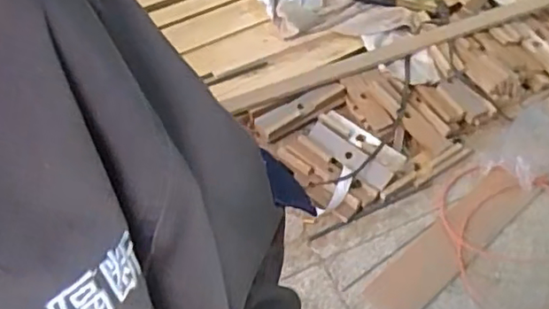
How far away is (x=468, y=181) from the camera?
1.702 m

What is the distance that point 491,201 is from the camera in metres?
1.649

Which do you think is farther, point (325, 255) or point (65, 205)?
point (325, 255)

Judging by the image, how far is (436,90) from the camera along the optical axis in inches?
72.70

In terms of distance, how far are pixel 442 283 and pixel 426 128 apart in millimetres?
493

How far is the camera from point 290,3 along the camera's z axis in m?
2.035

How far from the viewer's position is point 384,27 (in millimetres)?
2016

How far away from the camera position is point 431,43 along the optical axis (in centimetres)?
194.3

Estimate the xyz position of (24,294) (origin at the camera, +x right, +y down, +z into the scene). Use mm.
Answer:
(-79, 44, 183)

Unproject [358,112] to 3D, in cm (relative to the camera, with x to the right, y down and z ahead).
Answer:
(26.9, -13.6, 186.9)

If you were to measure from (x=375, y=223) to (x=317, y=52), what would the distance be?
0.656 m

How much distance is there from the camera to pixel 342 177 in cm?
169.9

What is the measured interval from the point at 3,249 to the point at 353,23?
195.7cm

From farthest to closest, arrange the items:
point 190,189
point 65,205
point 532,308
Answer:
1. point 532,308
2. point 190,189
3. point 65,205

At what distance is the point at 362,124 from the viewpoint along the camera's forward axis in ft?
6.066

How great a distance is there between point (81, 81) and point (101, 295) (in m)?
0.073

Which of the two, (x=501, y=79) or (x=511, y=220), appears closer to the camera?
(x=511, y=220)

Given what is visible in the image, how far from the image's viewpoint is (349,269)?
1.598 m

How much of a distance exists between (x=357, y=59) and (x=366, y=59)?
0.030 metres

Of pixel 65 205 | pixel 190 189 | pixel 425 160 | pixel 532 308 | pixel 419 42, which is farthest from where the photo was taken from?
pixel 419 42

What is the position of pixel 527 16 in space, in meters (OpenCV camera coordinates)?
(0.871, -0.476, 2.006)

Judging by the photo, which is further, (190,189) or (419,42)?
(419,42)

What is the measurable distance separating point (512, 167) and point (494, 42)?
0.487m
